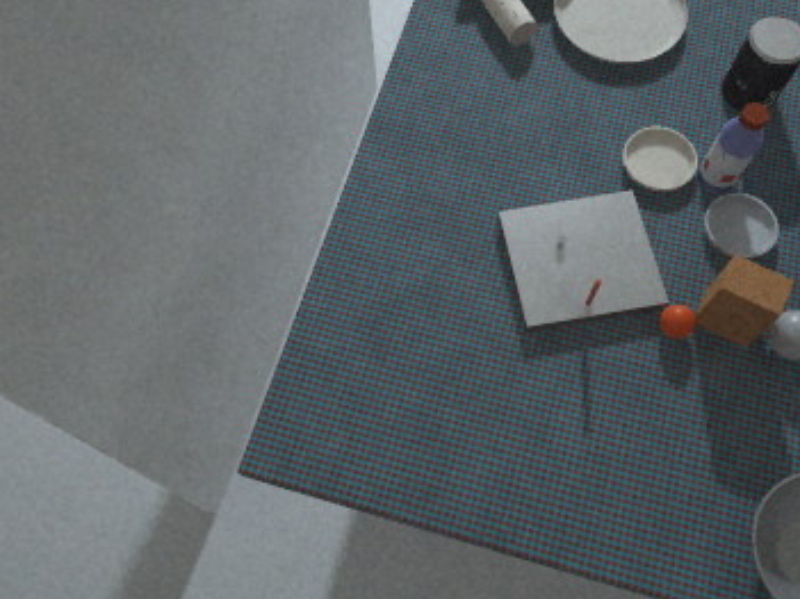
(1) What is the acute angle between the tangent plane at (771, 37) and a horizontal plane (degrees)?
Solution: 0 deg
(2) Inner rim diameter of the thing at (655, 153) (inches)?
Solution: 3.5 in
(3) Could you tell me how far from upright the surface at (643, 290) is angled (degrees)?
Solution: 90 deg
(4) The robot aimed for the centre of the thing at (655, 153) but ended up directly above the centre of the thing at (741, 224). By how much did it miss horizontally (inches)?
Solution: 5.2 in
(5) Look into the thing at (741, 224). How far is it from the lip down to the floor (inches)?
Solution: 0.5 in
